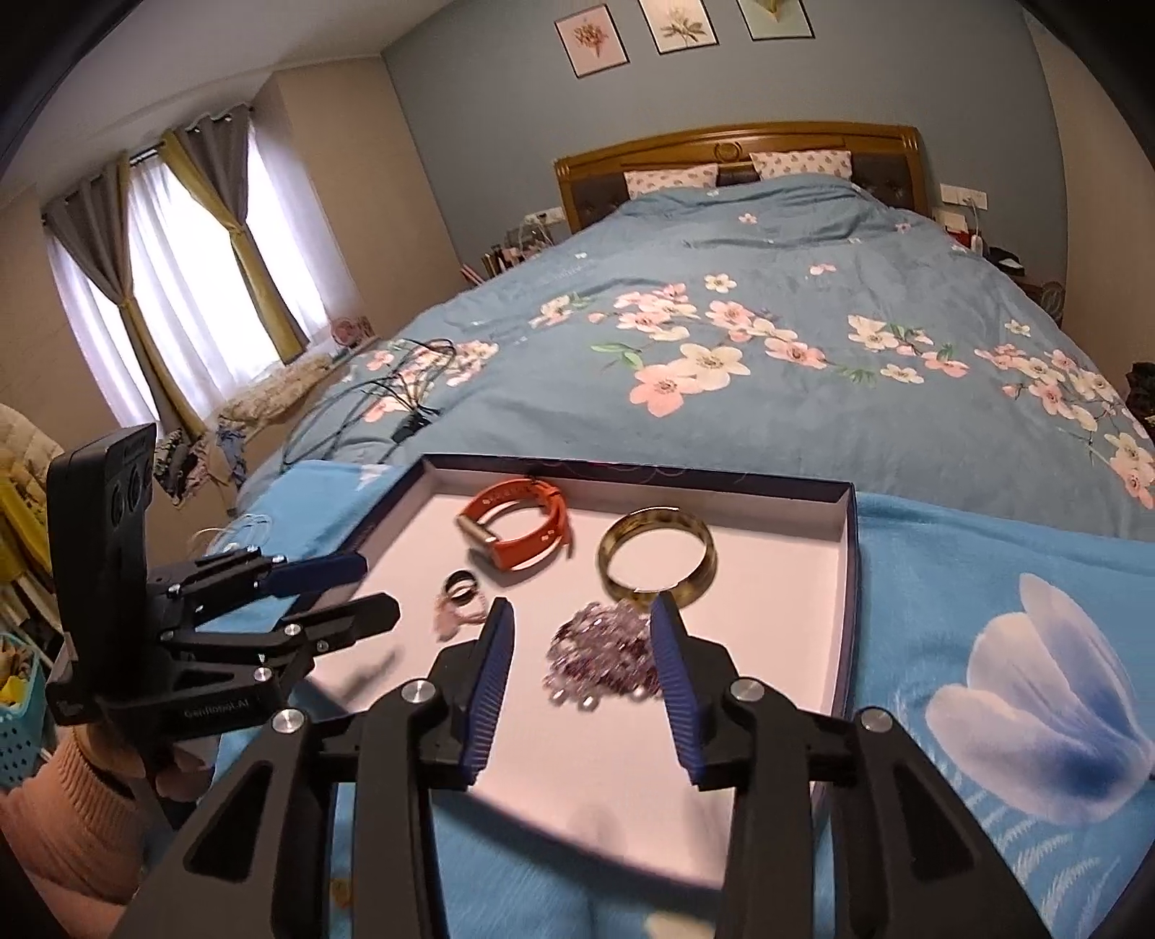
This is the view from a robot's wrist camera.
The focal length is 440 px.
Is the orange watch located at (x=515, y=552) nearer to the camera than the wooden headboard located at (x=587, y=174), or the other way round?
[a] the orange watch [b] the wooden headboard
[a] the orange watch
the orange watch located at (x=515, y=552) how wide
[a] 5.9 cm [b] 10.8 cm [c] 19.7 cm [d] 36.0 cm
[a] 5.9 cm
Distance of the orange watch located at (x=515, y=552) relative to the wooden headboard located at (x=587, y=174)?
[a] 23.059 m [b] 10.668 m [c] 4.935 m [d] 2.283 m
[d] 2.283 m
